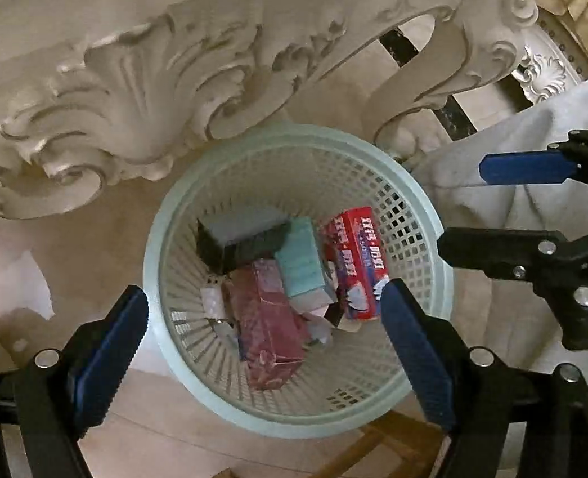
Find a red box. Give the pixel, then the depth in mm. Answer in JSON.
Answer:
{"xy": [357, 269], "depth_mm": 337}

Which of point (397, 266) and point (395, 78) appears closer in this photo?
point (397, 266)

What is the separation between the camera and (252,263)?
1.052 ft

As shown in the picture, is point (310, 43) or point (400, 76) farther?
point (400, 76)

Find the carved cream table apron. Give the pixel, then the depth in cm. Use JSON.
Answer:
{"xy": [129, 84], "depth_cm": 11.8}

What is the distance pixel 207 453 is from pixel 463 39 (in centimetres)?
59.5

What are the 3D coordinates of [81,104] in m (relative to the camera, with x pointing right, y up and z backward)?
(-0.086, 0.053, -0.114)

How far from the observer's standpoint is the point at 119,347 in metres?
0.09

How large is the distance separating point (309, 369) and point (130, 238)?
1.023ft

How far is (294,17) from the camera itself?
143 millimetres

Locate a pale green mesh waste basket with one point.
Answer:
[424,224]

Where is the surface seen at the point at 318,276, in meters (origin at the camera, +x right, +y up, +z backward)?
(0.023, -0.036, -0.331)

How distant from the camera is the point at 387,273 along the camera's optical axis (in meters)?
0.34

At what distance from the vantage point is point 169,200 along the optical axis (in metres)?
0.24

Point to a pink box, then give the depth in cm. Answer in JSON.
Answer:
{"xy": [269, 326], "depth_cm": 27.9}

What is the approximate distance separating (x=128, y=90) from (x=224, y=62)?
0.05 meters

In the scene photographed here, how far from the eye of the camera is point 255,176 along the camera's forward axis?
0.31 meters

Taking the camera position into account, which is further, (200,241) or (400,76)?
(400,76)

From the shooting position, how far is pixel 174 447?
0.40 meters

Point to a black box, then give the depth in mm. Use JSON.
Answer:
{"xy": [241, 244], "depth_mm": 307}

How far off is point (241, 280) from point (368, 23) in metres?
0.24

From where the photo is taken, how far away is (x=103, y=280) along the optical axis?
1.433 feet

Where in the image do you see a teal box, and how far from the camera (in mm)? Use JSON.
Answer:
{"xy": [303, 267], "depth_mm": 335}
